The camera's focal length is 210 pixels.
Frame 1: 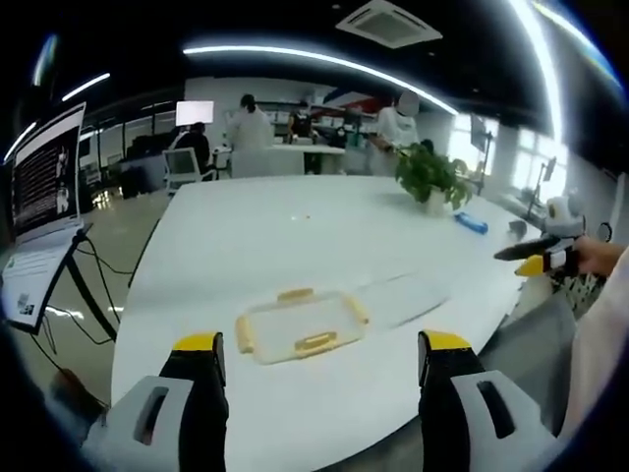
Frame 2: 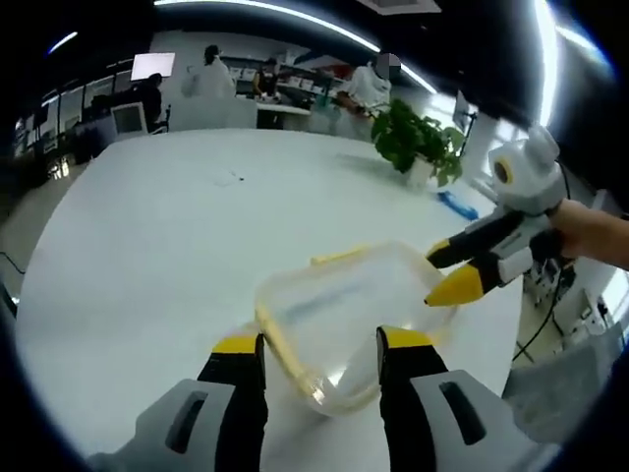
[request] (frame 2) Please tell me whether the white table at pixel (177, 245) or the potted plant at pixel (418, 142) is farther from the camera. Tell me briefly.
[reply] Looks like the potted plant.
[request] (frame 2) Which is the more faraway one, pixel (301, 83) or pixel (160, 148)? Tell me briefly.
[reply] Pixel (301, 83).
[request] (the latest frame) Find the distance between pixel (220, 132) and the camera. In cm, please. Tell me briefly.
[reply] Its depth is about 74.3 cm.
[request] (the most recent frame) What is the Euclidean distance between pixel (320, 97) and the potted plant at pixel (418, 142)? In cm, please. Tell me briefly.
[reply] approx 397.9 cm
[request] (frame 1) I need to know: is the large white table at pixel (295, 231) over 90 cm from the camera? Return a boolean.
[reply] false
